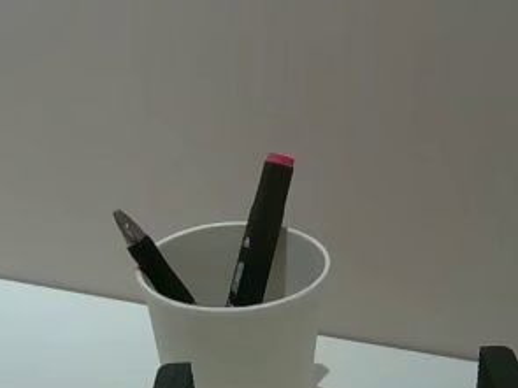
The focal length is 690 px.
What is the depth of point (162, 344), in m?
0.31
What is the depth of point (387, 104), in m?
0.39
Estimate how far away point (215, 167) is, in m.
0.44
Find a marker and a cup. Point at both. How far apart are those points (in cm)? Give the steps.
Marker: pixel (266, 215), depth: about 34.4 cm
Cup: pixel (250, 355), depth: about 28.9 cm
Gap across the image: about 5.6 cm
Depth gap = 34.4 - 28.9 = 5.5 cm
Distance = sqrt(gap across the image^2 + depth gap^2) = sqrt(5.6^2 + 5.5^2) = 7.8 cm
